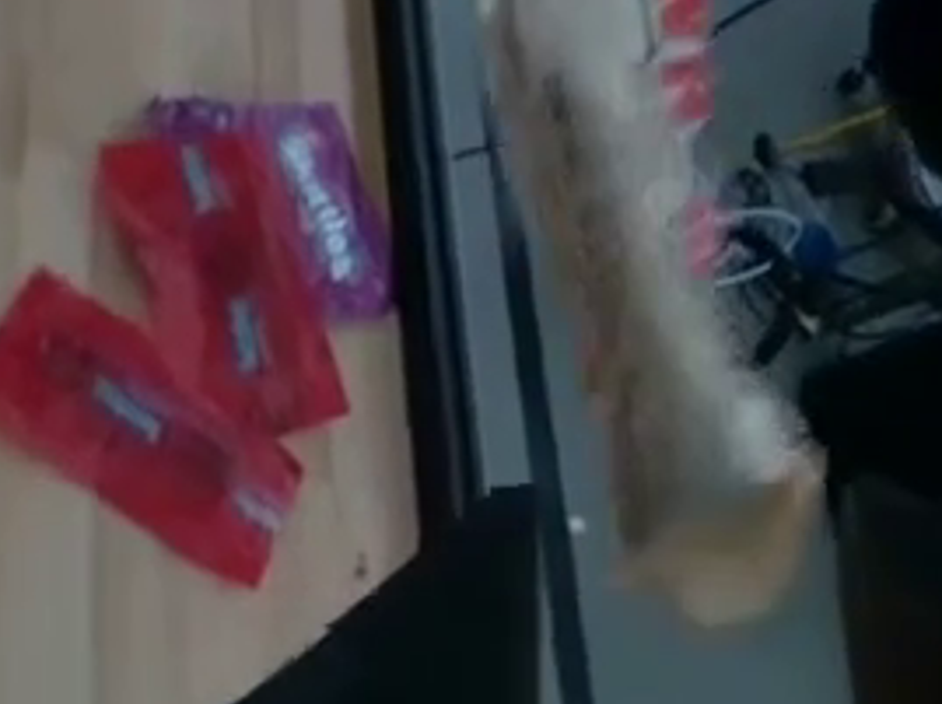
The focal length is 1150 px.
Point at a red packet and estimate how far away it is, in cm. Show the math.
Position in the image: (75, 394)
Opposite edges: (100, 496), (175, 382)
Size in the image = sqrt((175 - 100)**2 + (496 - 382)**2) = 136 px
Actual size ~ 4.3 cm
Distance = focal length * actual size / size in the image = 1150 * 4.3 / 136 = 36.4 cm
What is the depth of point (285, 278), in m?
0.408
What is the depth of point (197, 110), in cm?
41.8
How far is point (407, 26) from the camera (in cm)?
52.1
